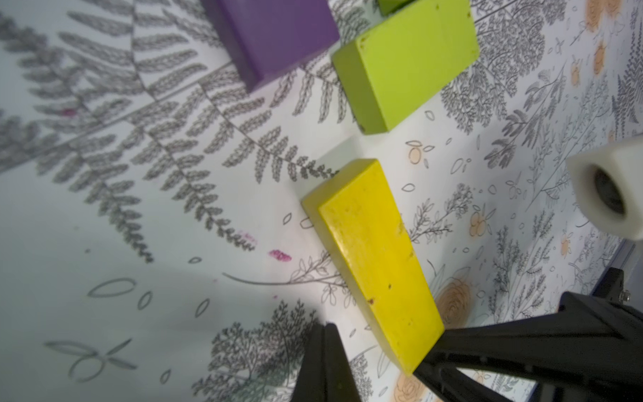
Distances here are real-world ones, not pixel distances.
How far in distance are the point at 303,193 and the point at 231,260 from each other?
0.106 ft

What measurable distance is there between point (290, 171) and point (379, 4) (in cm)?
6.9

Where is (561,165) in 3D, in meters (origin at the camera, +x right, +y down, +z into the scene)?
(0.188, -0.026, 0.187)

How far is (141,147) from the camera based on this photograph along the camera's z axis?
63 mm

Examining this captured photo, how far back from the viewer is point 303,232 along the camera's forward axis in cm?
8.8

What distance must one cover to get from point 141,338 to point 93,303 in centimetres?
1.5

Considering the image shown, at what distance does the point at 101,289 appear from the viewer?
0.06 meters

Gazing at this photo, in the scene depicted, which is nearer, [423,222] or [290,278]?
[290,278]

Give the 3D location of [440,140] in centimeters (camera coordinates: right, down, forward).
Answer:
(5.8, -2.8, 11.7)

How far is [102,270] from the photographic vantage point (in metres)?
0.06

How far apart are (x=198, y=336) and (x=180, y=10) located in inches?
3.49

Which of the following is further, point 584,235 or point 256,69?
point 584,235

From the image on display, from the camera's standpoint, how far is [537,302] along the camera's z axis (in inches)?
7.80

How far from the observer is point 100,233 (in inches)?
2.40

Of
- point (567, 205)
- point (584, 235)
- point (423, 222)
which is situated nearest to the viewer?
point (423, 222)

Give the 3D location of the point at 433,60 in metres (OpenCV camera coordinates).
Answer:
(0.041, -0.048, 0.088)

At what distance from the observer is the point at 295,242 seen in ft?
0.29

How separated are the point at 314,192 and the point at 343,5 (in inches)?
2.48

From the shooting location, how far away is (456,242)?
0.13 meters

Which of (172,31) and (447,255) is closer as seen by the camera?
(172,31)

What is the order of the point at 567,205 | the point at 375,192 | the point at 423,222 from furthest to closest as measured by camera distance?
the point at 567,205 → the point at 423,222 → the point at 375,192

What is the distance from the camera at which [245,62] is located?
61 mm

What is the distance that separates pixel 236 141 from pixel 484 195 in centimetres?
14.1
